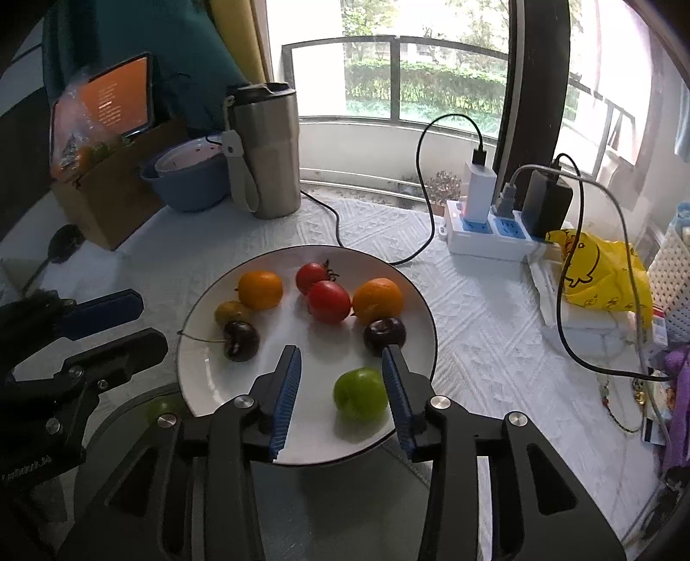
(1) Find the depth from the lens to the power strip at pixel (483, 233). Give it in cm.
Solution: 24
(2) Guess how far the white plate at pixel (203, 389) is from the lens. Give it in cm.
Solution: 15
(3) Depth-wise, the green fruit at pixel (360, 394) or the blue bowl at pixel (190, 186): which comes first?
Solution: green fruit
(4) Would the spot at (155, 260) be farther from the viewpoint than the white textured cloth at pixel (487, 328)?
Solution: yes
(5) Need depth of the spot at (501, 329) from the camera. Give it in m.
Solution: 0.19
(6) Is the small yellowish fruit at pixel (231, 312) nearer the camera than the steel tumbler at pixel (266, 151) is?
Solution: yes
